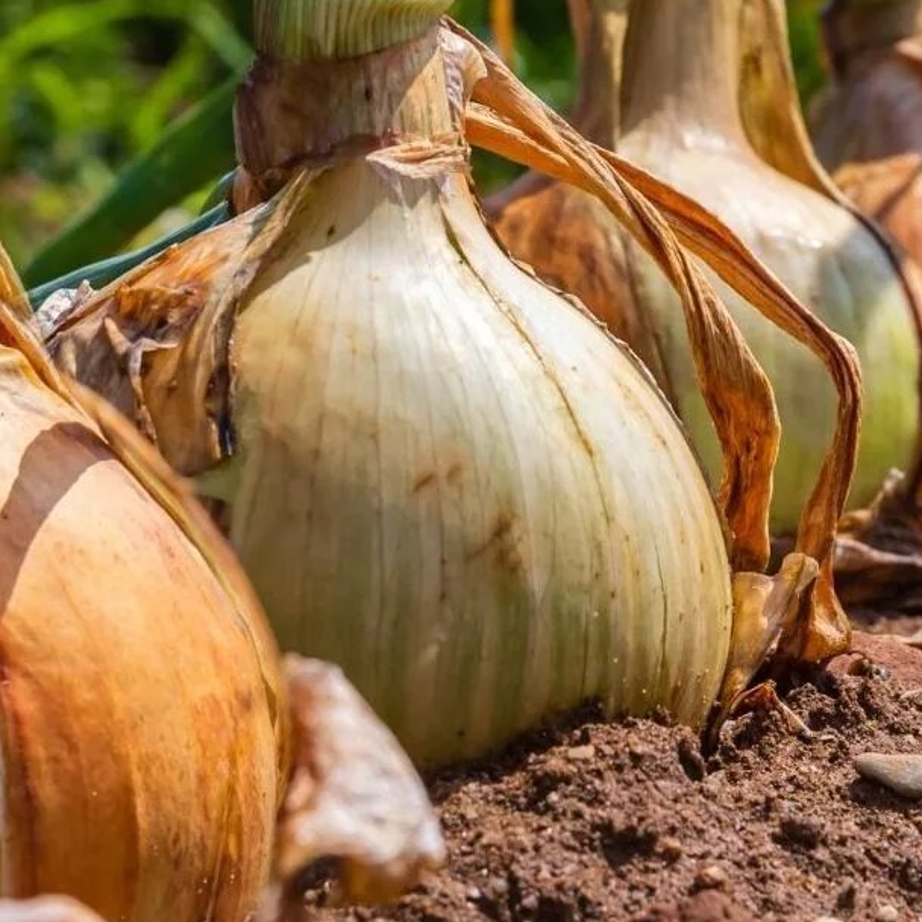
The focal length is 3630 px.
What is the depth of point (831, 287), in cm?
76.1
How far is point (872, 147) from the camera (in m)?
0.887
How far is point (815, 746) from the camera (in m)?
0.624
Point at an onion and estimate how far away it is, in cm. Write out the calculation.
Location: (455, 416)
Endpoints: (237, 105), (728, 695)
Size in the image = √((728 - 237)² + (695 - 105)²) = 768 px
True size ≈ 12.7 cm
Depth = focal length · true size / size in the image = 3630 · 12.7 / 768 = 60.0 cm
